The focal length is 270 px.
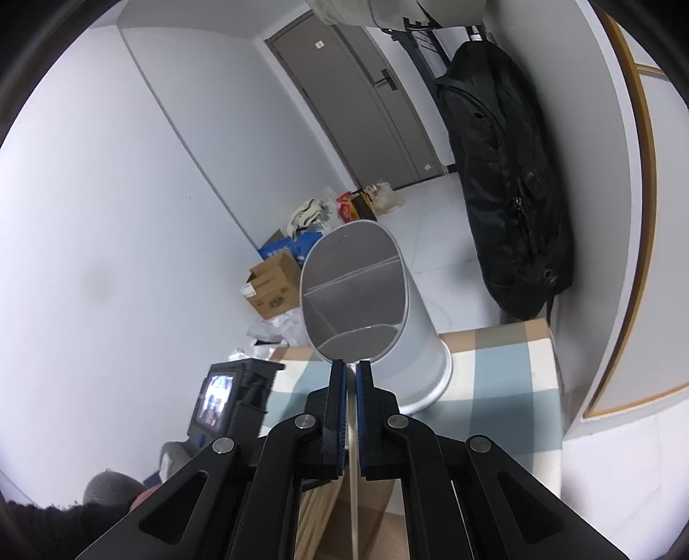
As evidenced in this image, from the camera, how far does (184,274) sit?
39.19 inches

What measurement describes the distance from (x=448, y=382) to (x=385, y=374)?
9.2 cm

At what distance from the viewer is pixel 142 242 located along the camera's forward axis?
32.64 inches

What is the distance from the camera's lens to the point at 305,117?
2008mm

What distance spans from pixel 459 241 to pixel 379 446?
1299 millimetres

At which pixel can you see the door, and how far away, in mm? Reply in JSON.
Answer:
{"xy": [366, 99], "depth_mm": 1814}

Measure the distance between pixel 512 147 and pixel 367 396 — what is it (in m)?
0.314

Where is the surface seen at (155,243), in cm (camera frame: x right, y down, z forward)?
(-83.2, -23.6, 88.3)

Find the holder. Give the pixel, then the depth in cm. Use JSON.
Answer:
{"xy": [414, 345], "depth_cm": 21.2}

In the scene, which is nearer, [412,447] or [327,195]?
[412,447]

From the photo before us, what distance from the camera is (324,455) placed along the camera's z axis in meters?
0.066

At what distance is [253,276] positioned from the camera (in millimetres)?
1264

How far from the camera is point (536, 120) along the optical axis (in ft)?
0.705

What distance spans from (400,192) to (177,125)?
1837 millimetres

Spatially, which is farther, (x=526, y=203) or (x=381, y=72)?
(x=381, y=72)

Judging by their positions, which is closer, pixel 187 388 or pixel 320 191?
pixel 187 388

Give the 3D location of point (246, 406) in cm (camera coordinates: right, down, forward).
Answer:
(-7.0, 7.1, 15.7)

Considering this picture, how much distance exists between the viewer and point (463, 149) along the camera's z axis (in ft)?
0.929

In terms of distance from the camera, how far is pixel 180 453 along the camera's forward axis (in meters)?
0.150
